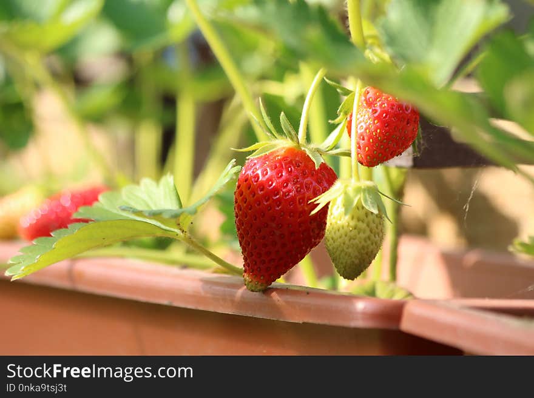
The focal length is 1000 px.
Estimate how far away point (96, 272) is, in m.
0.359
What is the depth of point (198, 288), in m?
0.310
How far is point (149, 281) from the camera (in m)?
0.332
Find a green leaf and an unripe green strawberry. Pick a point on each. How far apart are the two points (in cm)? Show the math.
Green leaf: at (79, 243), depth ≈ 29.1 cm
Unripe green strawberry: at (352, 226), depth ≈ 26.9 cm
Difference across the image ≈ 7.8 cm
Depth difference = 29.1 - 26.9 = 2.2 cm
Straight-line distance = sqrt(difference across the image^2 + depth difference^2) = sqrt(7.8^2 + 2.2^2) = 8.1 cm
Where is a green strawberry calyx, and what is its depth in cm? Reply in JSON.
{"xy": [294, 139], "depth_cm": 28.9}
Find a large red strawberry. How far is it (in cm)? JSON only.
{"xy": [279, 212], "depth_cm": 28.1}
